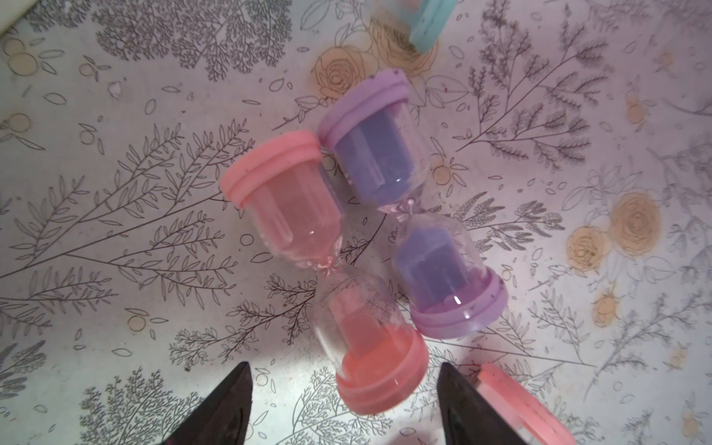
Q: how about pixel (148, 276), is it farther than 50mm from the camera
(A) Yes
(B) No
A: (A)
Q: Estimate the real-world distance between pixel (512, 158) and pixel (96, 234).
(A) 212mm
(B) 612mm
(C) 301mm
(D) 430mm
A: (A)
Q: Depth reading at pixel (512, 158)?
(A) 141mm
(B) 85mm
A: (A)
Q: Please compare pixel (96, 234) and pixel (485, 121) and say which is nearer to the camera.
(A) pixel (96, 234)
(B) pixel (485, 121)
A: (A)
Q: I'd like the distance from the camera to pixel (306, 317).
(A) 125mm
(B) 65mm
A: (A)
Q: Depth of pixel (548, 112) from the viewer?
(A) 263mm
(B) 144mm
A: (B)
